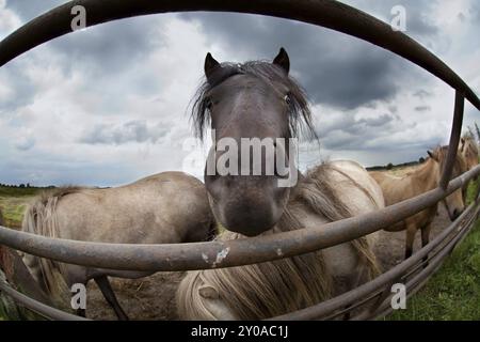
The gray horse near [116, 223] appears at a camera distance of two hundred sixty-eight centimetres.
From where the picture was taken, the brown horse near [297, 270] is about one hundred thirty-two centimetres away.
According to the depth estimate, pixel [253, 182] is ninety centimetres from the camera.
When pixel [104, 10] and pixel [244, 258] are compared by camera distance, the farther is pixel [244, 258].
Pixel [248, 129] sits ninety-five centimetres from the camera.
